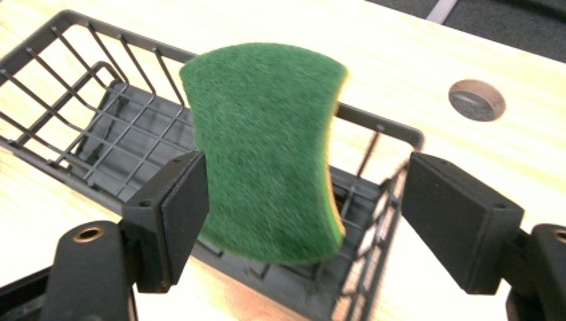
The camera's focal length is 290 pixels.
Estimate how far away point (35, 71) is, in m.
0.297
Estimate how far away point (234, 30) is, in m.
0.319
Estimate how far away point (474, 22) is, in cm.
123.1
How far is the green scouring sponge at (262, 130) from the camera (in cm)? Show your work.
Physical size ≈ 9.8 cm
Endpoints: (262, 43), (262, 260)
Size in pixels = 260 − 43 = 217 px
Depth = focal length × physical size / size in pixels = 290 × 9.8 / 217 = 13.1 cm
